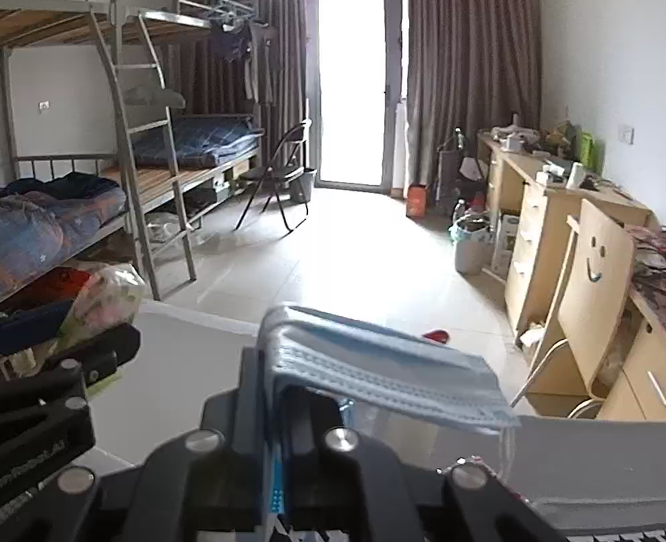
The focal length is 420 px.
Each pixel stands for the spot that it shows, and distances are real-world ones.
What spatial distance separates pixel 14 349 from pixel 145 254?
1751 millimetres

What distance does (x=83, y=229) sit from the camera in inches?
58.71

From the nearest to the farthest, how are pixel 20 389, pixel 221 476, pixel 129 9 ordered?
pixel 221 476 < pixel 20 389 < pixel 129 9

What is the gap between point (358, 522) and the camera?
66 mm

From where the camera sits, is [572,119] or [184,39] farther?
[184,39]

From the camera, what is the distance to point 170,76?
3.36 meters

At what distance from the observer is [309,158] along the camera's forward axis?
376.1 centimetres

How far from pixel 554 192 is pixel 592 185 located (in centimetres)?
38.5

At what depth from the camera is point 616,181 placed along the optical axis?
1.77 m

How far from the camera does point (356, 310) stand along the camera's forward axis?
207.6cm

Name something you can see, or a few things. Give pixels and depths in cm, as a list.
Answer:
- white box (180, 368): 33.8 cm
- tissue pack (106, 297): 17.3 cm

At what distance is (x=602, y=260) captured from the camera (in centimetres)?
92.8

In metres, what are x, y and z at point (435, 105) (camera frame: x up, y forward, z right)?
(1.382, 3.261, 0.908)

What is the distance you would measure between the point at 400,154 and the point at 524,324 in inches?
89.79

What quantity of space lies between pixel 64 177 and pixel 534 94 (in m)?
3.54

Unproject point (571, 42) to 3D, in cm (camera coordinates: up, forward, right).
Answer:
(153.3, 221.6, 174.4)

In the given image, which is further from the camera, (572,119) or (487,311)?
(572,119)

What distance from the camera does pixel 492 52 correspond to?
2.99 metres
